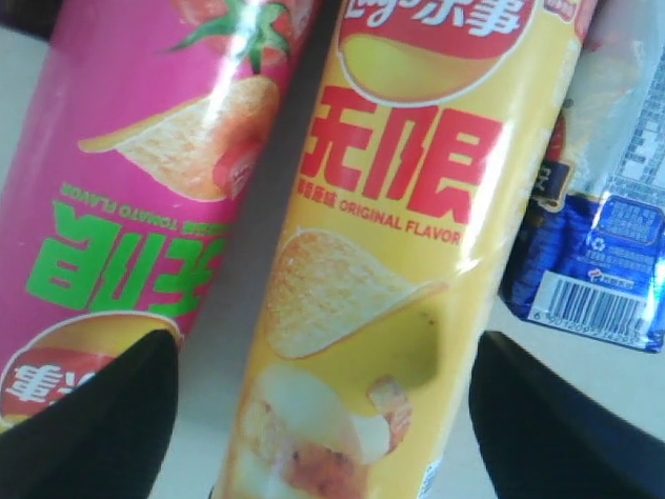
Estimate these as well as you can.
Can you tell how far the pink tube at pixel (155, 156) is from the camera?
Approximately 12.9 cm

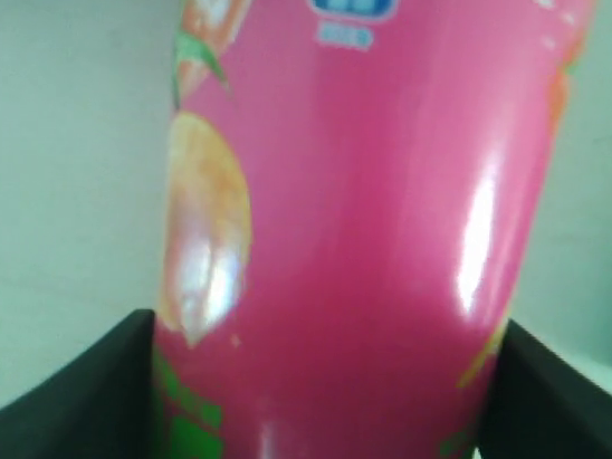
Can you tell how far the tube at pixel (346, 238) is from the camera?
Approximately 7.6 cm

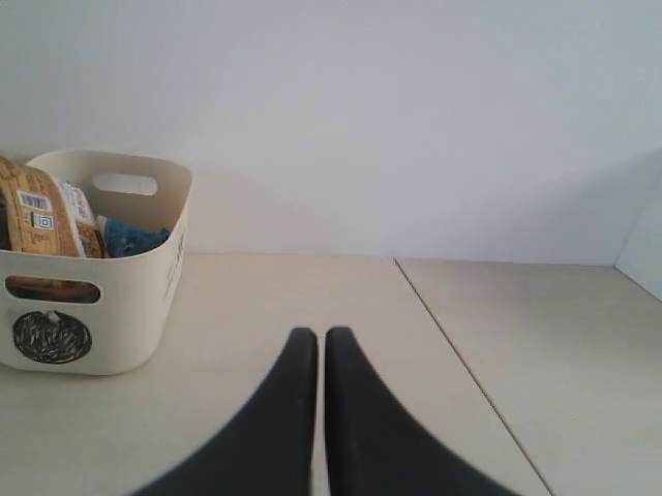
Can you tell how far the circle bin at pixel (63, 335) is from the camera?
Approximately 46.5 cm

